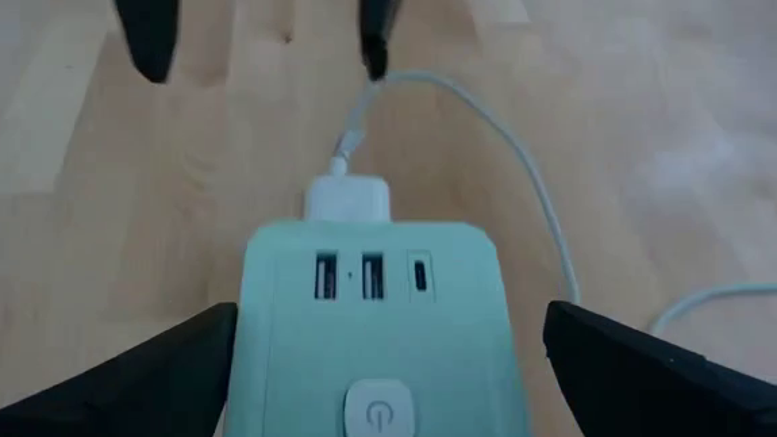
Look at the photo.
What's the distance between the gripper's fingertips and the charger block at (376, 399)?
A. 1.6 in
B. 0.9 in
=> B.
